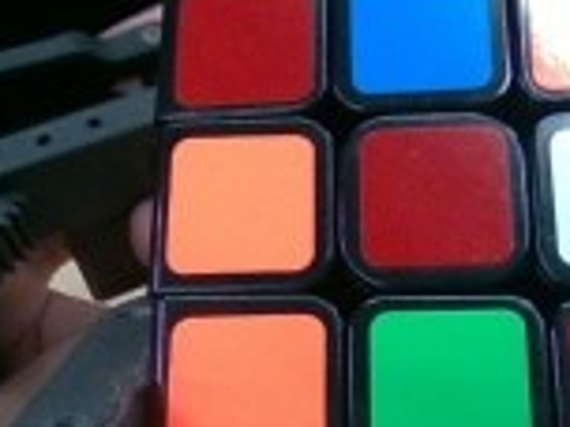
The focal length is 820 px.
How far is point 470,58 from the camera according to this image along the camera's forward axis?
0.089 m

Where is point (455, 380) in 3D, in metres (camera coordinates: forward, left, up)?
(0.077, -0.017, -0.016)

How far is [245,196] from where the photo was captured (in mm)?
88

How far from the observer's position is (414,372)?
77mm

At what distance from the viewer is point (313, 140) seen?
0.291ft

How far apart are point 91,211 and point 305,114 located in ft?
0.289

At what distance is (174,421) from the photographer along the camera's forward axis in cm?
8.0

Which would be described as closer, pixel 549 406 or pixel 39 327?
pixel 549 406

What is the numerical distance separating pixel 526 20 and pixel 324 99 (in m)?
0.024

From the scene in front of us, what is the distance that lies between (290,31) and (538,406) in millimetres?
49

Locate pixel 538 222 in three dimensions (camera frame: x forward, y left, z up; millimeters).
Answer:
(82, -26, -1)

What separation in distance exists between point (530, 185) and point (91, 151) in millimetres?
102

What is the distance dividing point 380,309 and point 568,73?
0.033m

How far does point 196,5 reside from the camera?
0.096 metres

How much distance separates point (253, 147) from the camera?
0.293 feet

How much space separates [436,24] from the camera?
0.299ft

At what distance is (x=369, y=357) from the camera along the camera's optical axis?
3.09 inches

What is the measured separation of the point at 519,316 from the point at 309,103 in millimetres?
32

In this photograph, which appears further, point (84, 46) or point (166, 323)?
point (84, 46)

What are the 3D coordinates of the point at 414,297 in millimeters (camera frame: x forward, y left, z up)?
(80, -13, -8)
